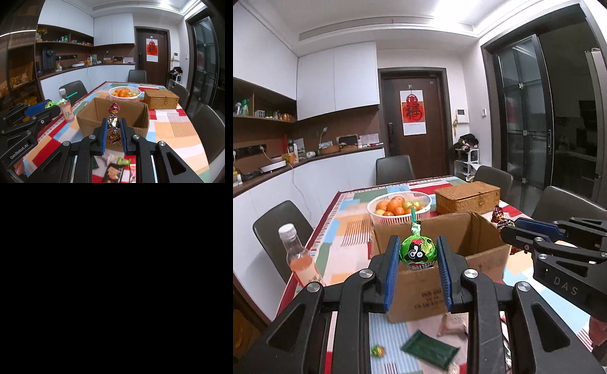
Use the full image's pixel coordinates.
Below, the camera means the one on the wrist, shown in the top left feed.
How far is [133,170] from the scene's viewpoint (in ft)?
0.662

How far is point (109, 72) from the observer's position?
6.854 feet

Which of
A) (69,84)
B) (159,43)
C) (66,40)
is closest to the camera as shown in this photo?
(69,84)

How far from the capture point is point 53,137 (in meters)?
0.326

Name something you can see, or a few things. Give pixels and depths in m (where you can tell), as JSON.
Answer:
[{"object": "coloured patchwork cloth", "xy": [175, 126], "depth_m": 0.372}, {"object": "dark snack bar", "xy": [112, 173]}, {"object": "box", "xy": [89, 118]}]

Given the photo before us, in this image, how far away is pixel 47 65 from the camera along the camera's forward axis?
104.4 centimetres

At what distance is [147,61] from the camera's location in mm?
2163

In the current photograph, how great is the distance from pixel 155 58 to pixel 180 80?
93.9 centimetres

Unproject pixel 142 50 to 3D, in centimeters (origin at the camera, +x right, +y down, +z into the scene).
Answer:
(78.9, -129.1, 207.3)

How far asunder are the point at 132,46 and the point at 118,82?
1360 millimetres

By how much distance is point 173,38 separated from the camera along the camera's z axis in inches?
59.27

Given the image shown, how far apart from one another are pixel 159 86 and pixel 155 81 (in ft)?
4.714

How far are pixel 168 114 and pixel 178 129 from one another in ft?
0.475

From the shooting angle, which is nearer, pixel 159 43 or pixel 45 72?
pixel 45 72

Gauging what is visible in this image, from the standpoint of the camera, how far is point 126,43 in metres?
1.695

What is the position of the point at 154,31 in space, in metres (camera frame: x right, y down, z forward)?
(1.132, -1.815, 1.721)

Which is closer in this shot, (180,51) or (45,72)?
(45,72)

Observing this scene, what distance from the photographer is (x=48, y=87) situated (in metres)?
0.835
